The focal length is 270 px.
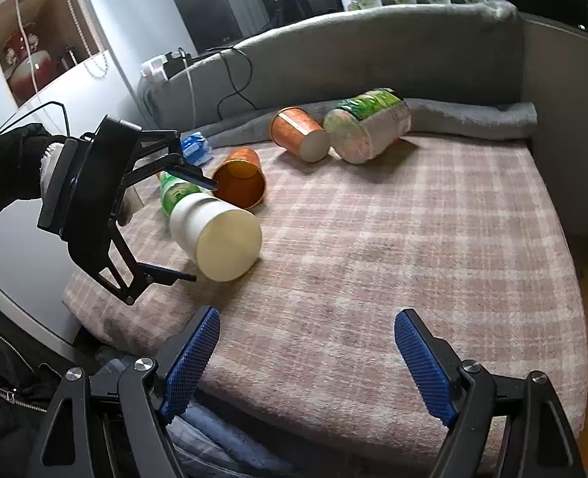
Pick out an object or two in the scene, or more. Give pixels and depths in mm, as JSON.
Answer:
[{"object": "grey padded wall", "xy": [347, 49], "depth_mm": 331}]

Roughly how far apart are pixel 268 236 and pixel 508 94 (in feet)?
1.354

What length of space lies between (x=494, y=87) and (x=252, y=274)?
1.410 feet

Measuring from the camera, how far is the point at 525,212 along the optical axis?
0.195 meters

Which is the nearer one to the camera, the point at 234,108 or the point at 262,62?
the point at 262,62

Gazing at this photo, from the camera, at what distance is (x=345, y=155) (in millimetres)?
334

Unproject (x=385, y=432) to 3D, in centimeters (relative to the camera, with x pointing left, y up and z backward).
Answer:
(-5.7, -12.5, -13.1)

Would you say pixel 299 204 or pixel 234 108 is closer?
pixel 299 204

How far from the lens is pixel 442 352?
0.248 feet

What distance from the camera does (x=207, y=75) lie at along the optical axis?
0.457 m

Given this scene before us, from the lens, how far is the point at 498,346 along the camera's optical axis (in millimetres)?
136

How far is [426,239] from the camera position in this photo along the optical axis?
8.79 inches

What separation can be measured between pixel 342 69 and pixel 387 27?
0.347 ft

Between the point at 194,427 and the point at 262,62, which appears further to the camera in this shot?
the point at 262,62

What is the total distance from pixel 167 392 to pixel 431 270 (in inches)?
8.08

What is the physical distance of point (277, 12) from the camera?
0.393 m

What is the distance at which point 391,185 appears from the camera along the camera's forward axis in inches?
11.36

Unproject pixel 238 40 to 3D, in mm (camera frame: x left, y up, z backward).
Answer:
(266, 907, -955)
